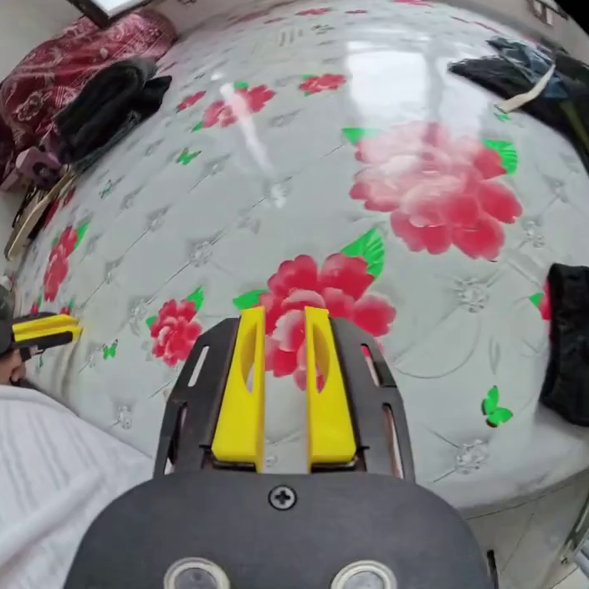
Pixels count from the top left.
Is the spot at pixel [399, 352] more in the foreground than the spot at pixel [228, 191]? Yes.
Is the spot at pixel [465, 222] more in the foreground than the spot at pixel [283, 194]? Yes.
Is the spot at pixel [463, 280] more in the foreground than the spot at pixel [80, 272]? Yes.
From where this photo was taken, how far away is the spot at pixel [478, 276] (inches)? Number only. 8.0
Estimate the real-world distance between the spot at pixel [399, 352] and the spot at pixel [228, 191]. I need it in inches. Number only. 11.7
need distance the spot at pixel [478, 276] to the spot at pixel [283, 194]
I need it in inches. Number only. 9.6
